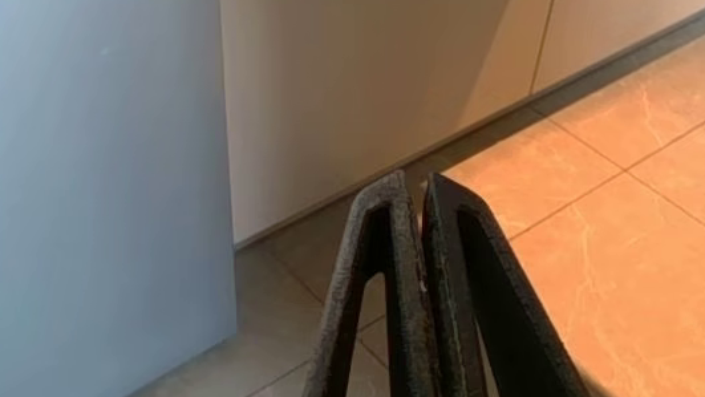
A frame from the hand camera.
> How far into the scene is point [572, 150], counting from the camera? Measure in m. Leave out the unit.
1.507
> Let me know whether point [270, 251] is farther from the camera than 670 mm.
Yes.
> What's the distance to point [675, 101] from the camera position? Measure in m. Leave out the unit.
1.629
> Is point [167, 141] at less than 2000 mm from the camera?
Yes.
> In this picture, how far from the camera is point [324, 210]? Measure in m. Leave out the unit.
1.351
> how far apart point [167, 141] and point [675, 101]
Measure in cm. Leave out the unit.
110.7
